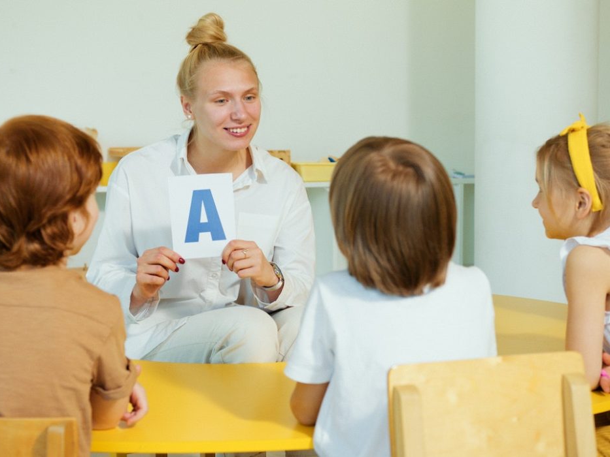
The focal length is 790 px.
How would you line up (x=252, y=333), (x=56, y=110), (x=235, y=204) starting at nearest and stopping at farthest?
(x=252, y=333) < (x=235, y=204) < (x=56, y=110)

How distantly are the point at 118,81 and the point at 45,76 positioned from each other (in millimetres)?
371

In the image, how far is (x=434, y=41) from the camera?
4893 mm

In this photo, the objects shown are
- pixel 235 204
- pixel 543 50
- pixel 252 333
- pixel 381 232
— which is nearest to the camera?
pixel 381 232

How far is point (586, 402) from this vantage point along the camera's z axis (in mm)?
1311

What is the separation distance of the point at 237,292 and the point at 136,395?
99cm

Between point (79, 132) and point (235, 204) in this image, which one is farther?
point (235, 204)

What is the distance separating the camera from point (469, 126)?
503 cm

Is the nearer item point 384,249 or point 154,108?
point 384,249

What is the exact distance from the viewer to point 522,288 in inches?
140

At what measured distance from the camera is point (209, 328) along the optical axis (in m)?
2.04

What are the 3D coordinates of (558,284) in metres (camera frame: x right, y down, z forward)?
(1.13, 0.25, 3.52)

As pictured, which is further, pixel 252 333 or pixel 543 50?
pixel 543 50

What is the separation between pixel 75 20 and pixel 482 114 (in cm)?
214

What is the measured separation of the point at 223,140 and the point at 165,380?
2.95 feet

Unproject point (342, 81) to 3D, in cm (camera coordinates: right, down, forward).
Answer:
(23, -88, 470)

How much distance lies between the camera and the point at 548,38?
3477 mm

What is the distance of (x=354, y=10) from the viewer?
15.4 ft

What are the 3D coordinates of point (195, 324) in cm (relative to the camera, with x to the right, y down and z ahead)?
(-29, 25, 208)

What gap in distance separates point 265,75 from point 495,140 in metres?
1.50

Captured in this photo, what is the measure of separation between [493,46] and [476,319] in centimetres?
249

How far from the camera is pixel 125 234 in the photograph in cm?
232

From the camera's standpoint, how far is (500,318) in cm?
214
